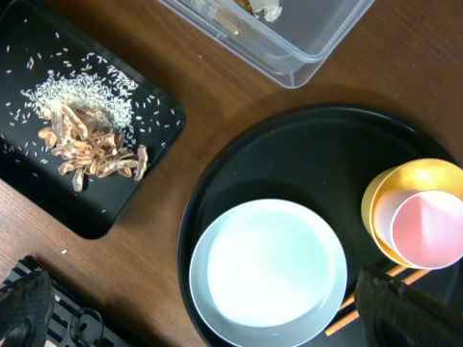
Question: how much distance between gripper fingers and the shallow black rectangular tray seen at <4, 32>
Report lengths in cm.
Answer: 42.4 centimeters

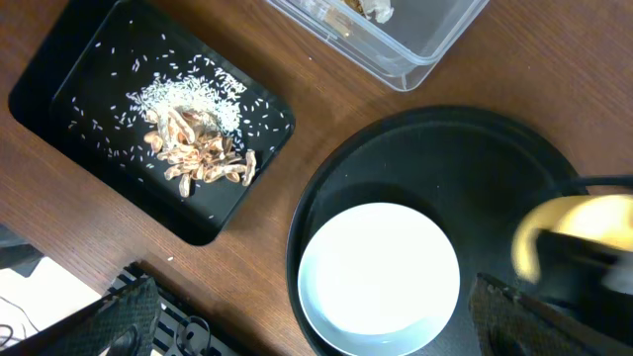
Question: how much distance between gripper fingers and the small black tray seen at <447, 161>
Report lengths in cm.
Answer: 32.9 centimeters

